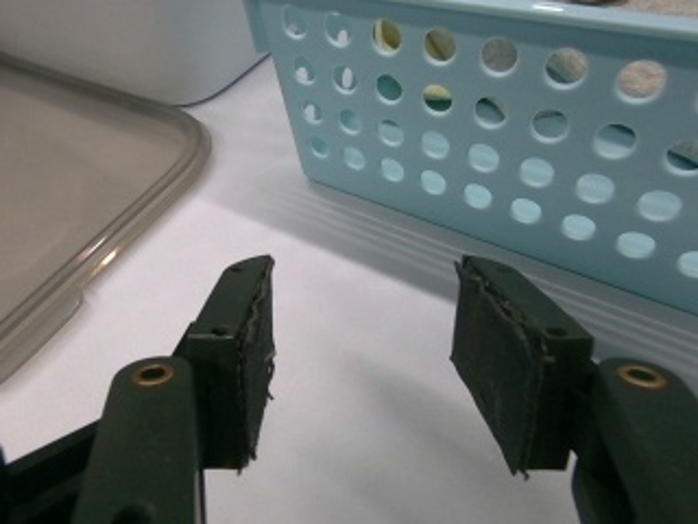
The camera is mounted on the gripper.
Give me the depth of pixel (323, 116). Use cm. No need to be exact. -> 16
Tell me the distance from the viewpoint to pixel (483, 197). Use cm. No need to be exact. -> 15
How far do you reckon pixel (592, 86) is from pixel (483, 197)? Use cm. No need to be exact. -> 5
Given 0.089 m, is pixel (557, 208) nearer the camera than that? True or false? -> false
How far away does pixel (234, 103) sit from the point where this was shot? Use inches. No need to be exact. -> 9
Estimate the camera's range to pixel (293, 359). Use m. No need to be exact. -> 0.14
